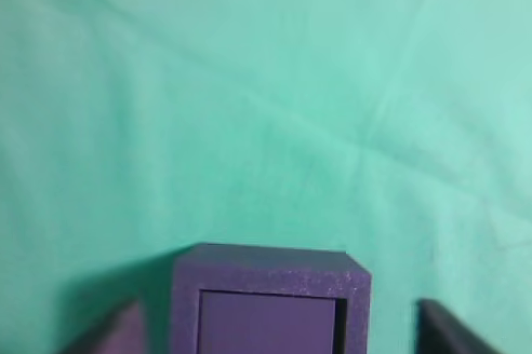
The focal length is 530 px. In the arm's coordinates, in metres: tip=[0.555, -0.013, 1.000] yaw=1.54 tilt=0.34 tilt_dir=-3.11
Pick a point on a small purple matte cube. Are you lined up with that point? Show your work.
Small purple matte cube: pixel (270, 321)
Where the gripper would land: (275, 200)
Offset right in the image ~ -0.002 m
Offset up in the image ~ -0.041 m
Image right, in the arm's axes = (cos(yaw), sin(yaw)) = (cos(1.54), sin(1.54)) = (0.031, 1.000)
Image up, in the arm's axes = (-sin(yaw), cos(yaw)) = (-1.000, 0.031)
Move = offset right * image right + offset up * image up = -0.002 * (0.031, 1.000) + (-0.041) * (-1.000, 0.031) = (0.041, -0.003) m
New position = tip + move = (0.555, -0.013) + (0.041, -0.003) = (0.596, -0.016) m
Length of the move = sqrt(0.041**2 + (-0.003)**2) = 0.041 m
Lined up (within 0.02 m)? 0.041 >= 0.02, so no
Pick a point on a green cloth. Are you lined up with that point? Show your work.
Green cloth: pixel (404, 105)
Where the gripper would land: (275, 200)
Offset right in the image ~ 0.071 m
Offset up in the image ~ 0.052 m
Image right, in the arm's axes = (cos(yaw), sin(yaw)) = (cos(1.54), sin(1.54)) = (0.031, 1.000)
Image up, in the arm's axes = (-sin(yaw), cos(yaw)) = (-1.000, 0.031)
Move = offset right * image right + offset up * image up = 0.071 * (0.031, 1.000) + 0.052 * (-1.000, 0.031) = (-0.050, 0.073) m
New position = tip + move = (0.555, -0.013) + (-0.050, 0.073) = (0.505, 0.060) m
Length of the move = sqrt((-0.050)**2 + 0.073**2) = 0.088 m
Lined up (within 0.02 m)? 0.088 >= 0.02, so no
